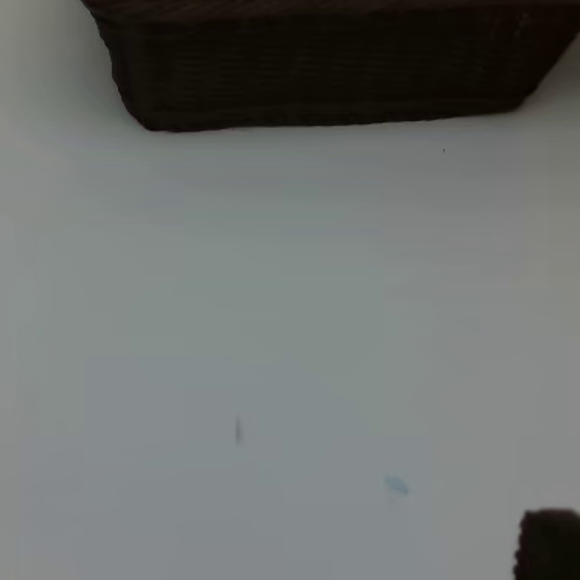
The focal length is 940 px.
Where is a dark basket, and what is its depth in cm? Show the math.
Pixel: (339, 45)
Edge pixels: (101, 34), (576, 34)
Size in the image = 576 - 101 = 475 px
Actual size ≈ 25.1 cm
Distance = focal length × actual size / size in the image = 940 × 25.1 / 475 = 49.7 cm
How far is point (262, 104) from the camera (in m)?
0.523
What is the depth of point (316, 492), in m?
0.412
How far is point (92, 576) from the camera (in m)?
0.384
